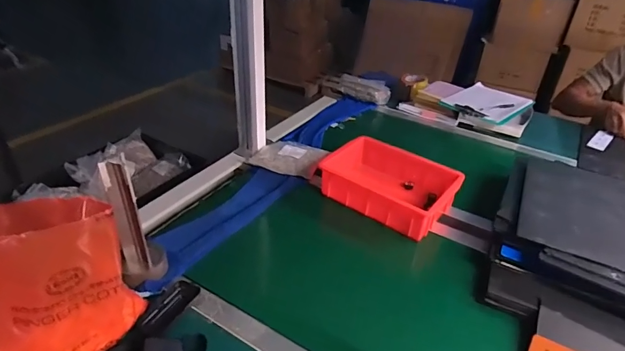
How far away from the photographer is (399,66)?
255.2 cm

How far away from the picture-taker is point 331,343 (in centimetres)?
106.0

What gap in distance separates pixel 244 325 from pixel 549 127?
1.16 metres

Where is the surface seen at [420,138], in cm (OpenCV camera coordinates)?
(36.7, -12.7, 136.7)

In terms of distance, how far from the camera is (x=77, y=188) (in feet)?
3.90

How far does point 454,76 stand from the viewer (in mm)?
2656

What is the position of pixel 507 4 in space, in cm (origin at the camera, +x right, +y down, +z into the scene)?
(105.8, -93.1, 217.9)

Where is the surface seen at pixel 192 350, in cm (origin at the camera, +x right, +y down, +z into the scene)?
(-18.9, 27.5, 63.1)

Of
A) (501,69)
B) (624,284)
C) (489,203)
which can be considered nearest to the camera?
(624,284)

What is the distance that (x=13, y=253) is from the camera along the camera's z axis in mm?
471

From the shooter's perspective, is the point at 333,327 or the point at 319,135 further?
the point at 319,135

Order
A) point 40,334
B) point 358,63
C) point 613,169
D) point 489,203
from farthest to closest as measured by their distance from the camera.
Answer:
point 358,63
point 613,169
point 489,203
point 40,334

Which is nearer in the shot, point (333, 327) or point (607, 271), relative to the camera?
point (607, 271)

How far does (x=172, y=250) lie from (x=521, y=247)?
0.67 meters

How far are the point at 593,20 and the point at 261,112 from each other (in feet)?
6.03

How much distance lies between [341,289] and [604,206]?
2.061 ft

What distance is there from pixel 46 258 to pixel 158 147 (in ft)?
2.90

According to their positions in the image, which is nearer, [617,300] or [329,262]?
[617,300]

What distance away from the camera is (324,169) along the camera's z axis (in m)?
0.94

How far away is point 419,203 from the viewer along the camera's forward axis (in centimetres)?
99.5

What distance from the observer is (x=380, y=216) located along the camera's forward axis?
89.3cm

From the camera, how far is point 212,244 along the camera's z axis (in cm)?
83.8

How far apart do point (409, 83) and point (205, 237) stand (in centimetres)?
91.9
